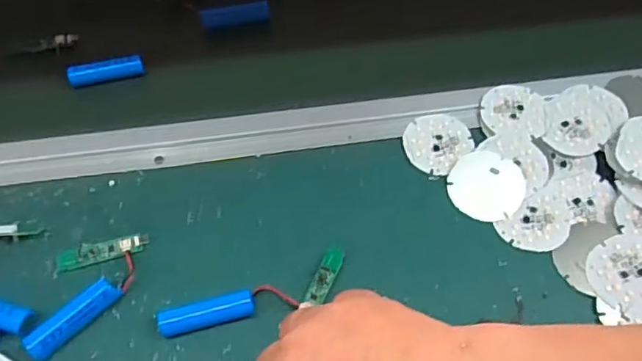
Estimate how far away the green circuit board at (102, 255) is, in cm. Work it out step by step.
Edges: (56, 263), (148, 237)
Physical span ≈ 7.3 cm
Apparent span = √((148 − 56)² + (263 − 237)²) = 96 px
Focal length ≈ 570 px
Depth = focal length × physical span ÷ apparent span = 570 × 7.3 ÷ 96 = 43.3 cm
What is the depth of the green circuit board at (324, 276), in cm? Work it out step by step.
Edges: (338, 248), (311, 303)
Physical span ≈ 4.6 cm
Apparent span = √((338 − 311)² + (303 − 248)²) = 61 px
Depth = focal length × physical span ÷ apparent span = 570 × 4.6 ÷ 61 = 43.0 cm
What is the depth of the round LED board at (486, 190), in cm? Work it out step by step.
Edges: (446, 186), (526, 186)
Physical span ≈ 6.6 cm
Apparent span = 526 − 446 = 80 px
Depth = focal length × physical span ÷ apparent span = 570 × 6.6 ÷ 80 = 47.0 cm
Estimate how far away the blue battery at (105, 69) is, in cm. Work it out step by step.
Edges: (67, 78), (143, 64)
Physical span ≈ 7.2 cm
Apparent span = √((143 − 67)² + (78 − 64)²) = 77 px
Depth = focal length × physical span ÷ apparent span = 570 × 7.2 ÷ 77 = 53.3 cm
